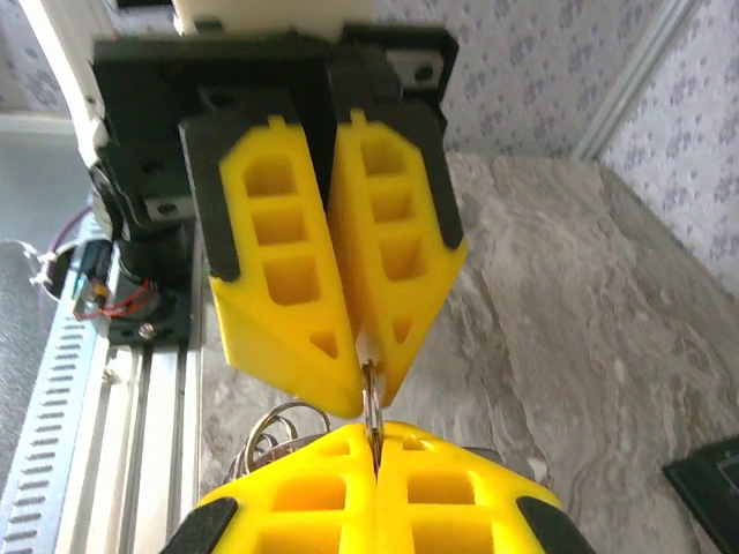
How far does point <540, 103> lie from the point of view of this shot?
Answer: 80.4 cm.
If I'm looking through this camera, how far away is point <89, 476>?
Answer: 33.5 cm.
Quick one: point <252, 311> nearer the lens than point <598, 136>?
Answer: yes
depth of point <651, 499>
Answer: Looks like 40.9 cm.
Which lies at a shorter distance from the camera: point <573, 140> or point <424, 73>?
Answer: Point <424, 73>, by the look of it.
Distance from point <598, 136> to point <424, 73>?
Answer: Approximately 87.4 cm.
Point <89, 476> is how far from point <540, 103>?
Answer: They're about 83.7 cm apart.
